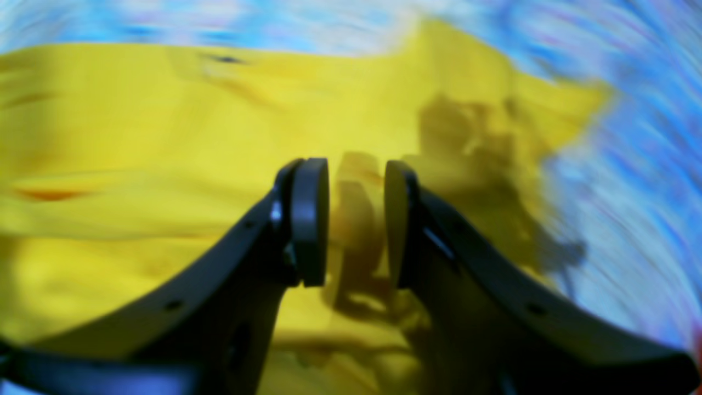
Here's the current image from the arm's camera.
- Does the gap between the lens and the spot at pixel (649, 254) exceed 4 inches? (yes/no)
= Yes.
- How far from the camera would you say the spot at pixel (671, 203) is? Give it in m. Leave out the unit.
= 0.181
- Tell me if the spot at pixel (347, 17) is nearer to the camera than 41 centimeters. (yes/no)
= Yes.
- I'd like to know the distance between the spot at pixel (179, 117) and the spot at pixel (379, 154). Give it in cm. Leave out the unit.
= 12.7
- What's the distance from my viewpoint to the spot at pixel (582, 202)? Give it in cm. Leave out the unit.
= 18.3
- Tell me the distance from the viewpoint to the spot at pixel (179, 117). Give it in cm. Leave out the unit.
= 18.6
